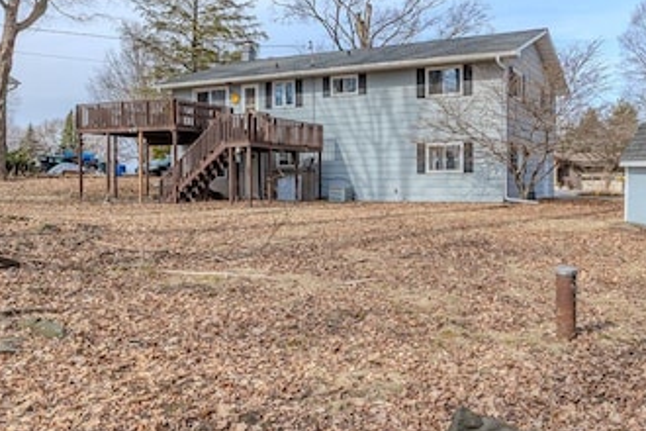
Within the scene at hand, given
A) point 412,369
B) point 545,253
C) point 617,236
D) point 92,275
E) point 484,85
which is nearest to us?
point 412,369

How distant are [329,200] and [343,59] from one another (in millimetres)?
5059

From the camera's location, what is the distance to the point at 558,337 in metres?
4.54

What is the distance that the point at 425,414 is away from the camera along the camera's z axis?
3.36 m

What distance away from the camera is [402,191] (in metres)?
19.3

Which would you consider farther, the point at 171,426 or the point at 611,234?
the point at 611,234

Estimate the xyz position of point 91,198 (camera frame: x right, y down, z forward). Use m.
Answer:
(-6.29, -0.52, 18.18)

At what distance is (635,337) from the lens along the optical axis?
454 cm

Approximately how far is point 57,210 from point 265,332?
34.0ft

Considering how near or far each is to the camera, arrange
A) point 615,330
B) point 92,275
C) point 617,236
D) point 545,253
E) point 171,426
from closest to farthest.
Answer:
point 171,426, point 615,330, point 92,275, point 545,253, point 617,236

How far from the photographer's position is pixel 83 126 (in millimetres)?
18125

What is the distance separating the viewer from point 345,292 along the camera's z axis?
606 centimetres

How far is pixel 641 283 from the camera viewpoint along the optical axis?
6.47 metres

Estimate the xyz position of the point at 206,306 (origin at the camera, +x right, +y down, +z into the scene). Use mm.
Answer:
(-956, 772, 5464)

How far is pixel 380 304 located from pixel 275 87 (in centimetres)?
1721

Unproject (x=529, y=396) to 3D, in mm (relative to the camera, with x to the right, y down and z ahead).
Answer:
(1262, 1103, 3525)

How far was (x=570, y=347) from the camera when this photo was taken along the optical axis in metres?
4.36

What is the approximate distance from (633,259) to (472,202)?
9.64m

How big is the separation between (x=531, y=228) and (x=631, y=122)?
42.4 feet

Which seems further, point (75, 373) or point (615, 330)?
point (615, 330)

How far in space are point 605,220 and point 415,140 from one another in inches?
293

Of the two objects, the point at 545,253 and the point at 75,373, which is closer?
the point at 75,373

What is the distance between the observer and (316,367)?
13.5 feet
